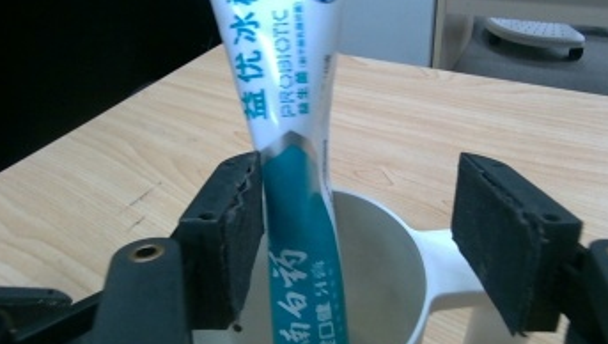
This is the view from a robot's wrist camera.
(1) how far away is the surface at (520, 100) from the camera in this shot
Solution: Roughly 34 cm.
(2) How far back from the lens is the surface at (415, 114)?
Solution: Estimated at 34 cm.
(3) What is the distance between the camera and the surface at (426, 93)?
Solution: Roughly 37 cm.
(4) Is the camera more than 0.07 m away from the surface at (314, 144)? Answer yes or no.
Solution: yes
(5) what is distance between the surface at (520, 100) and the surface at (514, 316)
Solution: Roughly 33 cm in a straight line.
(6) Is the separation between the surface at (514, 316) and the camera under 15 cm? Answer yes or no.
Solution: yes
